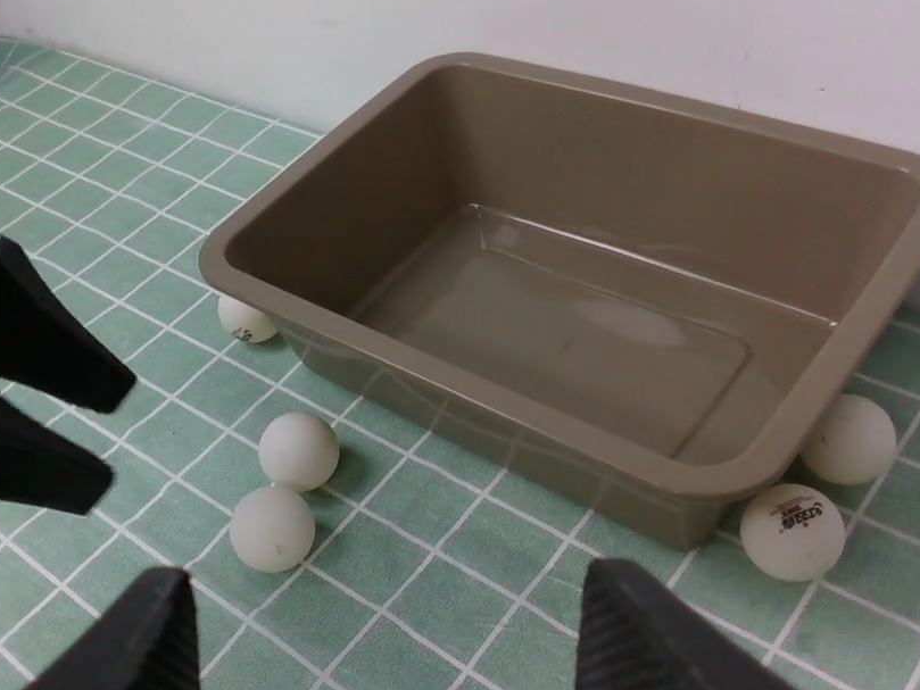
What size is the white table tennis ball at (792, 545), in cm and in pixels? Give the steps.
Actual span ≈ 3.9 cm
Endpoints: (792, 484), (792, 581)
Span in the image = 581 - 484 = 97 px
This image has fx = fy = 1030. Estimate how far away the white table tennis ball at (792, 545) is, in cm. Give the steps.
Distance from the camera = focal length · actual span / span in the image = 1030 · 3.9 / 97 = 41.4 cm
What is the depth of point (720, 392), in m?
0.52
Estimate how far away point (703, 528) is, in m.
0.43
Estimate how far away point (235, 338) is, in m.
0.62
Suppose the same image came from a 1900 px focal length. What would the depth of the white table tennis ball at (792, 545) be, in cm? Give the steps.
Distance from the camera = focal length · actual span / span in the image = 1900 · 3.9 / 97 = 76.4 cm
